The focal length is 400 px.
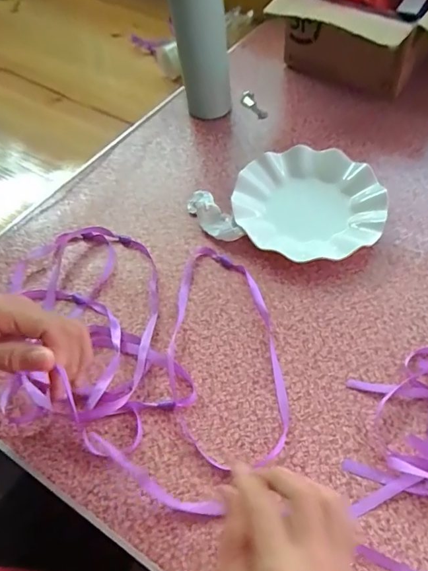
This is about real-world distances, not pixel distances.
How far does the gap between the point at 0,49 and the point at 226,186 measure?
23.47 inches

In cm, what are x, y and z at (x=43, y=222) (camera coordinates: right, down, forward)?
(-20.7, -7.4, 54.7)

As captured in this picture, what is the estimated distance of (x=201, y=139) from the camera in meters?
0.595

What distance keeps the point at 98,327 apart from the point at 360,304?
0.927ft

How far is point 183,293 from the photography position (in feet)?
1.490

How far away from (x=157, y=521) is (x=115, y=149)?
0.479 meters

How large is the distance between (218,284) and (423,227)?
0.258 meters

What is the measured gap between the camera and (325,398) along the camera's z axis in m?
0.368

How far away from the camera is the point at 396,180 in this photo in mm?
518

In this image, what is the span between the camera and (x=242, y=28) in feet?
2.483

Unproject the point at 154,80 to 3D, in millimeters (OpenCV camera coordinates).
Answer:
(-90, -337, 739)

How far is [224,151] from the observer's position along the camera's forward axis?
577 millimetres

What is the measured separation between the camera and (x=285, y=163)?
53.4cm

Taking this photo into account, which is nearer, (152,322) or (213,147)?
(152,322)

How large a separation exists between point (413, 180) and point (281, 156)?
17.6cm

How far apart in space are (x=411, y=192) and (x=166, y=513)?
1.528ft

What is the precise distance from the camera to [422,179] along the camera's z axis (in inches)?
20.34

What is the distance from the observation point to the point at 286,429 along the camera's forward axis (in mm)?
355

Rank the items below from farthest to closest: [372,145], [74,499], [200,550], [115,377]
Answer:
[372,145]
[115,377]
[74,499]
[200,550]

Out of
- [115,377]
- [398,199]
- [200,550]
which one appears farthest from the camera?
[398,199]

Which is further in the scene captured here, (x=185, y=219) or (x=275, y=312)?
(x=185, y=219)

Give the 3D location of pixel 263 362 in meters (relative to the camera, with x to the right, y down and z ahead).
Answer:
(0.053, 0.080, 0.397)

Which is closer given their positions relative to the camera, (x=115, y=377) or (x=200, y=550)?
(x=200, y=550)
